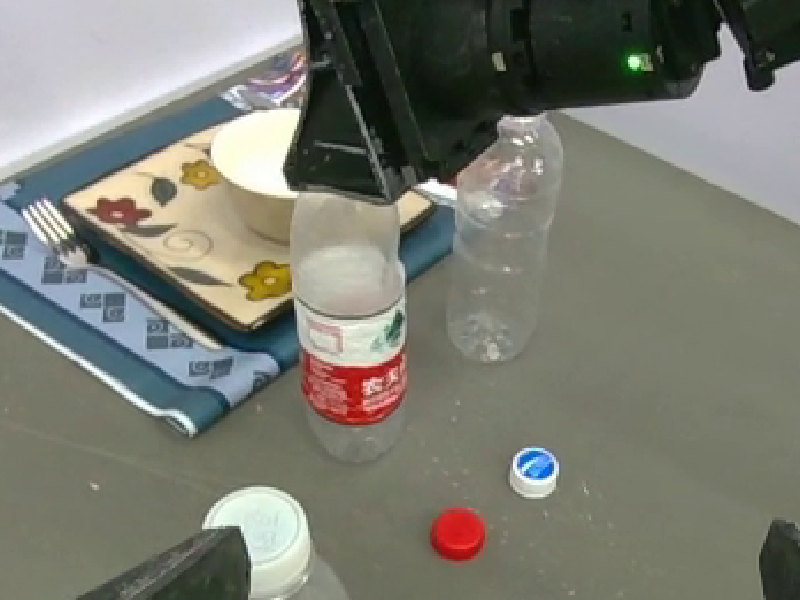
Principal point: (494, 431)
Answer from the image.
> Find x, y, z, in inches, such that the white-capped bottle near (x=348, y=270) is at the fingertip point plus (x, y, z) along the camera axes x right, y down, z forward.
(-3.1, -4.1, 12.7)
